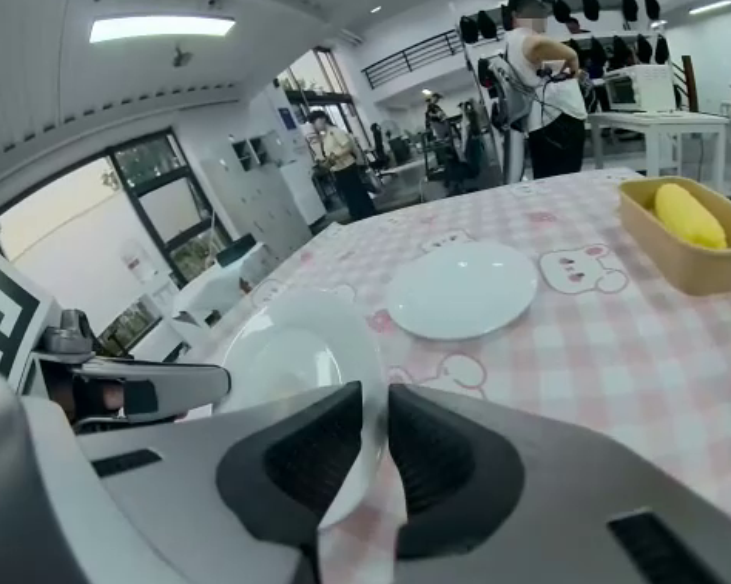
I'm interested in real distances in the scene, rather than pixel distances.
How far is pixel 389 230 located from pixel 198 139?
11.960 ft

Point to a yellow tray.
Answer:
(694, 239)

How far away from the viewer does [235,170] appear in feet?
8.442

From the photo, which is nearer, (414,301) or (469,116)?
(414,301)

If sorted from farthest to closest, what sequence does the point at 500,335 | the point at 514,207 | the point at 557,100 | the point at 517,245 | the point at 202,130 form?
the point at 202,130
the point at 557,100
the point at 514,207
the point at 517,245
the point at 500,335

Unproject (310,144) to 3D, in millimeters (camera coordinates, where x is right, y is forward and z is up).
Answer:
(-1079, 3913, 2822)

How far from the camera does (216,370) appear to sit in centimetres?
15.2

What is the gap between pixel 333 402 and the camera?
9.2 centimetres

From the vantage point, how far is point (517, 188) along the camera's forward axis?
37.7cm

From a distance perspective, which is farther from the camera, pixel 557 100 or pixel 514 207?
pixel 557 100

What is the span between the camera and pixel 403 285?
0.280m

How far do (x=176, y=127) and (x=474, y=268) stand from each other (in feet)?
12.920

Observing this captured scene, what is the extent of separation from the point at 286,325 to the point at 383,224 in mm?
410

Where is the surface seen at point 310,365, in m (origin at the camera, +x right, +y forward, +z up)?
(-0.034, 0.143, -0.047)

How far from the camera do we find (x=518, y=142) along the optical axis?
1.066 meters

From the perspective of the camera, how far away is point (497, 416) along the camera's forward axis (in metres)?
0.073

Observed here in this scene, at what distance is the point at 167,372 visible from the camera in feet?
0.386

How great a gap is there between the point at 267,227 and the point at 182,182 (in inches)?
55.09
